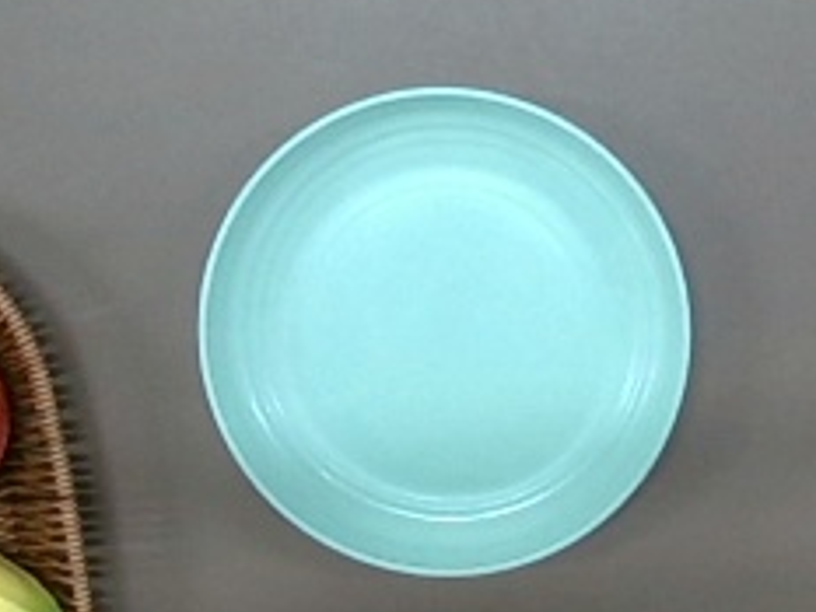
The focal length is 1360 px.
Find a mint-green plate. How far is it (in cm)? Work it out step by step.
Position in the image: (446, 302)
Endpoints: (201, 332), (688, 332)
Apparent span = 688 − 201 = 487 px
Physical span ≈ 19.7 cm
Depth = focal length × physical span ÷ apparent span = 1360 × 19.7 ÷ 487 = 55.0 cm
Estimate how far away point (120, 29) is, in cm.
55.6
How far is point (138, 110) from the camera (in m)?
0.561
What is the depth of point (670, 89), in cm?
55.0
